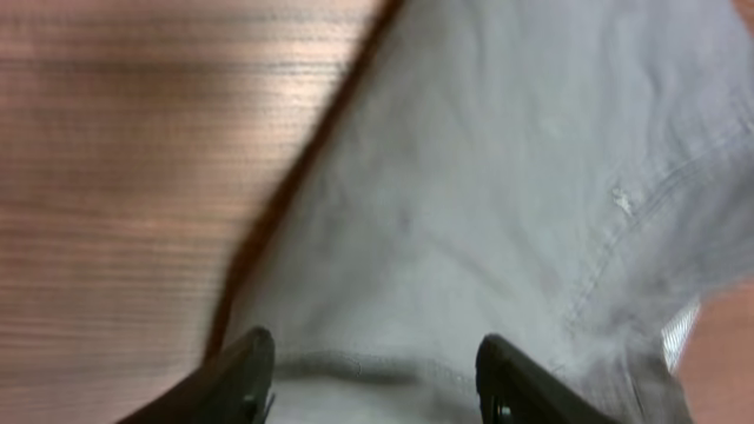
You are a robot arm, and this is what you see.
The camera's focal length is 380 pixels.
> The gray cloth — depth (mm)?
Around 215 mm.
